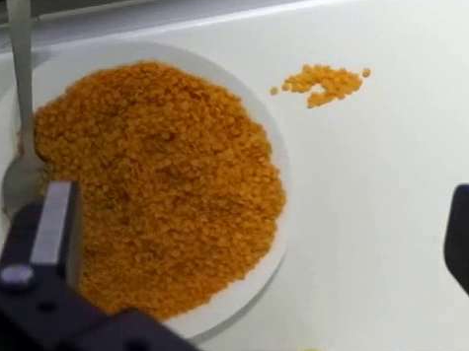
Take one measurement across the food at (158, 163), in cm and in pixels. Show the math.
Real span ≈ 14.7 cm
Edges: (128, 65), (202, 303)
Span in pixels = √((202 − 128)² + (303 − 65)²) = 249 px
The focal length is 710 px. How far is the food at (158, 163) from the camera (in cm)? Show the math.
Distance from the camera = focal length × real span ÷ span in pixels = 710 × 14.7 ÷ 249 = 41.9 cm
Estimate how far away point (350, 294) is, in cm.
43.6
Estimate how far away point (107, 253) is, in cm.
41.5
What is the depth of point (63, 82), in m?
0.402
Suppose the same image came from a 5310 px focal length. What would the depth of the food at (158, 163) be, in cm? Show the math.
Distance from the camera = focal length × real span ÷ span in pixels = 5310 × 14.7 ÷ 249 = 313.5 cm
